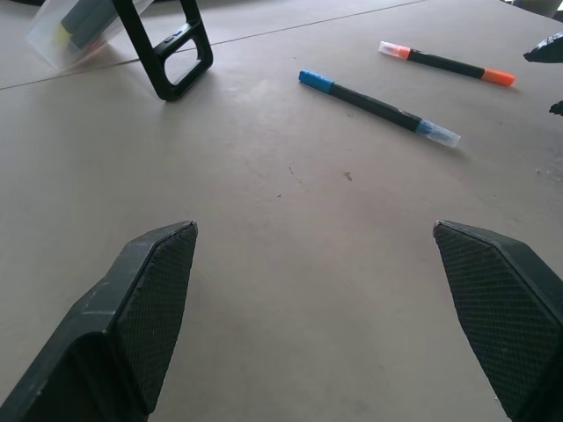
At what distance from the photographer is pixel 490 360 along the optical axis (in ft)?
0.241

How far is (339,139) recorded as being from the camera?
0.854 feet

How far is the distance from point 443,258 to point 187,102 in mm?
236

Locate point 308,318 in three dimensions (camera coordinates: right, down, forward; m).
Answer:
(0.012, 0.049, 0.159)

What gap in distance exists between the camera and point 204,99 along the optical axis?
27.9cm

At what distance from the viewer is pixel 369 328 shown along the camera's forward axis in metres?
0.157

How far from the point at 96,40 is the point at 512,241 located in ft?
1.068

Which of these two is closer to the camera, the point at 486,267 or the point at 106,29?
the point at 486,267

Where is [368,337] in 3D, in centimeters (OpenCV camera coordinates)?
(3.9, 5.6, 15.5)

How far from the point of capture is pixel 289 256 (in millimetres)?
184

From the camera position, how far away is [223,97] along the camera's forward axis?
0.284 metres

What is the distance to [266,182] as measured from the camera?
22.1cm

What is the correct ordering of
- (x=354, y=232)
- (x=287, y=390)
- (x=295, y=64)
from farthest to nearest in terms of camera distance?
(x=295, y=64)
(x=354, y=232)
(x=287, y=390)

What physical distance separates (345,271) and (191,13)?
232mm

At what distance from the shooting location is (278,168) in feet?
0.758

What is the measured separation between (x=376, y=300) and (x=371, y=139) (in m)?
0.139

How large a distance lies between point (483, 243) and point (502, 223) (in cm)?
16.8

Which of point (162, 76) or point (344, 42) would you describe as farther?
point (344, 42)

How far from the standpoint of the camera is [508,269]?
6.9 cm

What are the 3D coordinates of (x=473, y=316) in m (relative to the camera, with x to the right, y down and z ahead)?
(0.045, 0.025, 0.081)

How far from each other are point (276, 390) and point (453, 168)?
0.197 m

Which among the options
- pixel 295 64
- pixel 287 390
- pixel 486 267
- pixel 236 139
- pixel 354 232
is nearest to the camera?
pixel 486 267

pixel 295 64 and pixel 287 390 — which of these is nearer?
pixel 287 390
